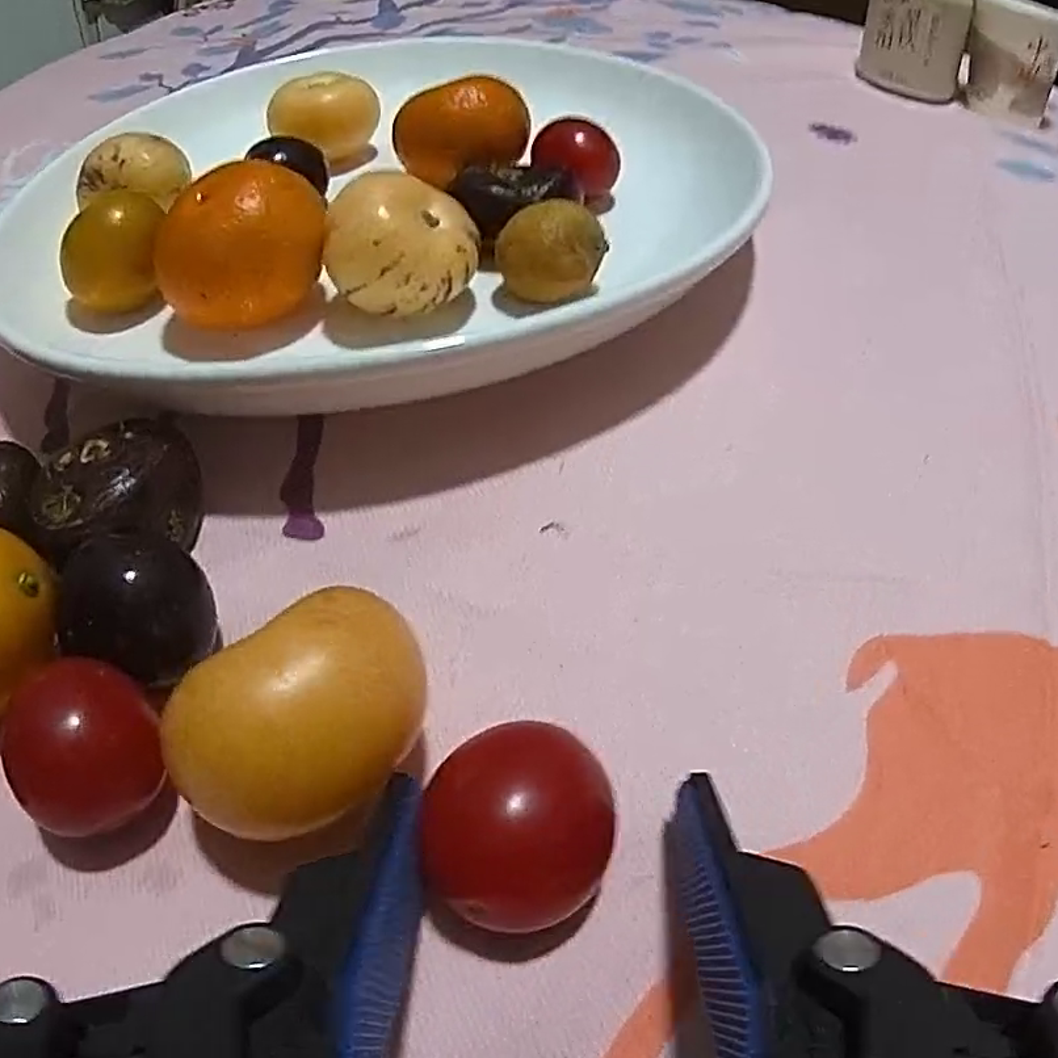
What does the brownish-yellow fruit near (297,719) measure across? 1.2 inches
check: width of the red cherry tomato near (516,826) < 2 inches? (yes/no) Yes
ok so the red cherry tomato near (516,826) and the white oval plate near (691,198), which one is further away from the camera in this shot The white oval plate
